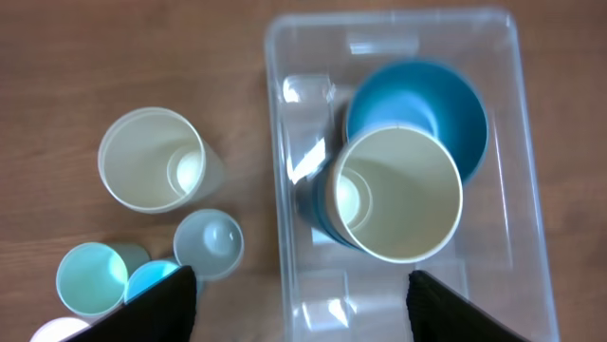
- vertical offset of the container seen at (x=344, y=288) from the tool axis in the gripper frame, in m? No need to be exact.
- down 0.26 metres
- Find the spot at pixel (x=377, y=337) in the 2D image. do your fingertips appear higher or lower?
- higher
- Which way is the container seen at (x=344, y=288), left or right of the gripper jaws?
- right
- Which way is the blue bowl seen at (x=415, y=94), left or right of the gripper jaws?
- right
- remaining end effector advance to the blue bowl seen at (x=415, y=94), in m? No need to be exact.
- 0.34 metres
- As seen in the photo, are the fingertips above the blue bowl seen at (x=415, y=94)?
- no
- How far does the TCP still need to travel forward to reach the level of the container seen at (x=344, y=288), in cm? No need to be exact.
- 25 centimetres
